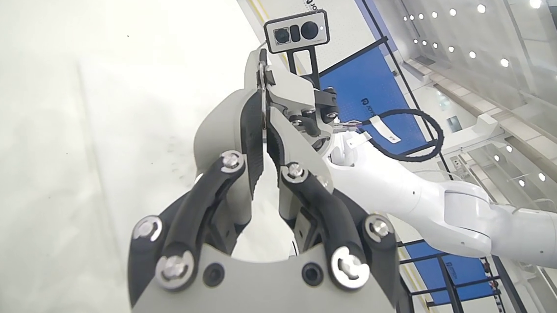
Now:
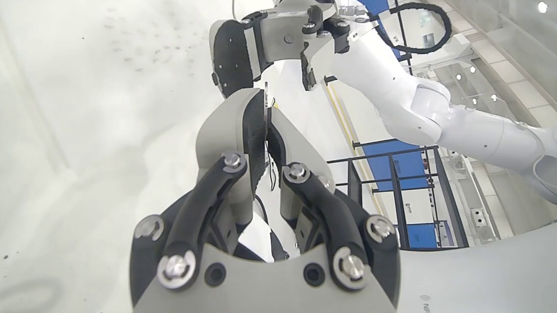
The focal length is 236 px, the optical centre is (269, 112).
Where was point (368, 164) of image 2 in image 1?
[417, 270]
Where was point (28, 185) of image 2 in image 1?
[90, 298]
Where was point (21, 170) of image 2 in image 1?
[87, 284]
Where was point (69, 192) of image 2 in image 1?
[121, 306]
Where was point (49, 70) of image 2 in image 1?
[122, 192]
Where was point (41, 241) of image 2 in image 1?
out of view
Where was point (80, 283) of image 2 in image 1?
out of view
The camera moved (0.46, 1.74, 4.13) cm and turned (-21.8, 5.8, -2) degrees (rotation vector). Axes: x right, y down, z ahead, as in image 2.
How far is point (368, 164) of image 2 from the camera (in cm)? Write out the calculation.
In image 1: (417, 270)
Lens distortion: too large to triangulate
Estimated depth ≈ 483.2 cm
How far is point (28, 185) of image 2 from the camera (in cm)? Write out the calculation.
In image 1: (90, 298)
Lens distortion: too large to triangulate
Estimated depth ≈ 14.0 cm
